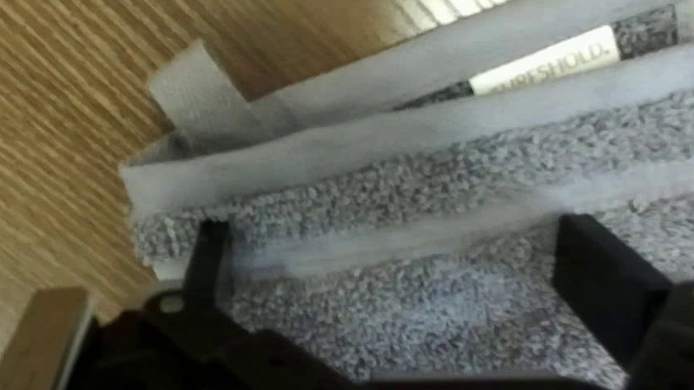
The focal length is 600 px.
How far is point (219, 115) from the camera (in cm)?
16.1
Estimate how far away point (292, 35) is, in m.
0.17
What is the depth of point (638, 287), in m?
0.13
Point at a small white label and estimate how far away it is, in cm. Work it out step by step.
Location: (584, 52)
Opposite edges: (473, 89), (616, 42)
Size in the image = √((616 − 473)² + (89 − 42)²) = 151 px
Actual size ≈ 4.1 cm
Distance from the camera = focal length × actual size / size in the image = 600 × 4.1 / 151 = 16.3 cm
